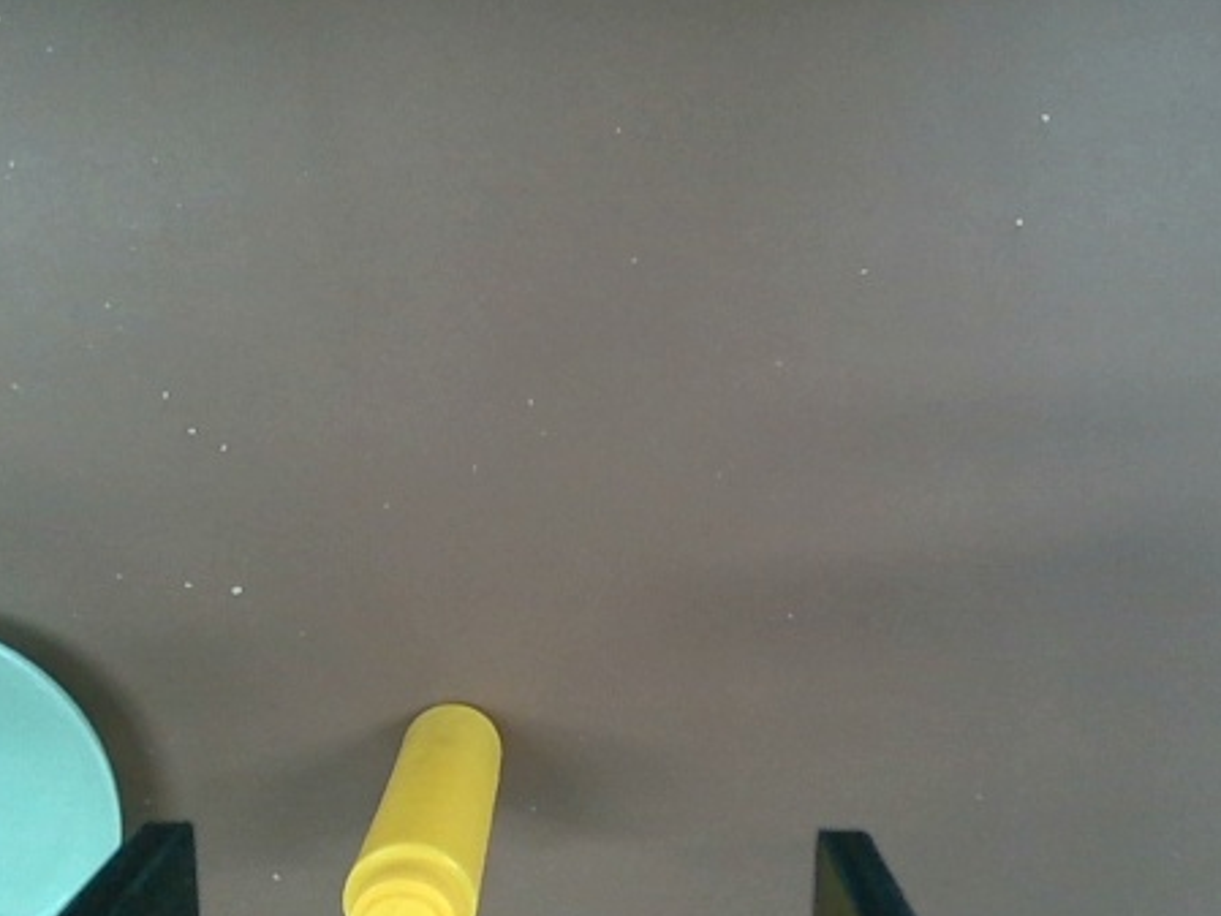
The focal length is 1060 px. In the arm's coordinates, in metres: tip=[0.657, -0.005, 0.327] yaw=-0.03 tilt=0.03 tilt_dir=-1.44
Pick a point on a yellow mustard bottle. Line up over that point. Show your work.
Yellow mustard bottle: pixel (411, 892)
Going straight down, the gripper lands at: (552, 497)
Error right in the picture ≈ -0.049 m
Error up in the picture ≈ -0.116 m
Picture right, in the arm's axes = (cos(yaw), sin(yaw)) = (cos(-0.03), sin(-0.03)) = (1.000, -0.030)
Picture up, in the arm's axes = (-sin(yaw), cos(yaw)) = (0.030, 1.000)
Move = error right × picture right + error up × picture up = -0.049 × (1.000, -0.030) + (-0.116) × (0.030, 1.000) = (-0.052, -0.115) m
Goal = tip + move = (0.657, -0.005) + (-0.052, -0.115) = (0.605, -0.120) m
Distance to move = √((-0.052)² + (-0.115)²) = 0.126 m
Lined up already (within 0.02 m)? 0.126 ≥ 0.02, so no
